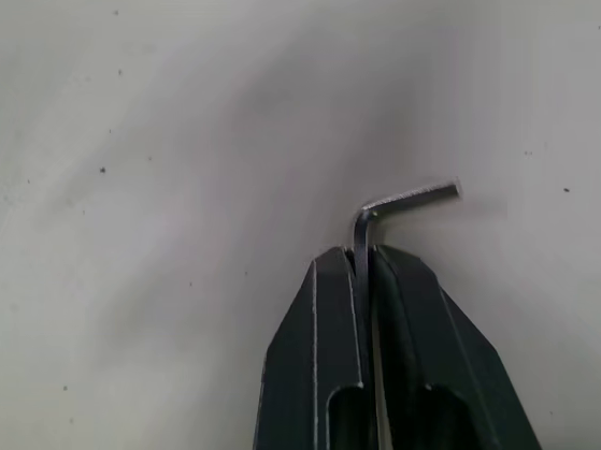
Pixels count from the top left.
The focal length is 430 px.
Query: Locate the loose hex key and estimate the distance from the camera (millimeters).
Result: (403,201), 98 mm
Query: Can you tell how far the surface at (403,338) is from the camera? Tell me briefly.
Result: The depth is 66 mm.
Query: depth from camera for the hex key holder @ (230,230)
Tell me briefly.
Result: No hex key holder in view, so I can't say.
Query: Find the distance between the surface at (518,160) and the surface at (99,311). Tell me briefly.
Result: Estimated: 103 mm.
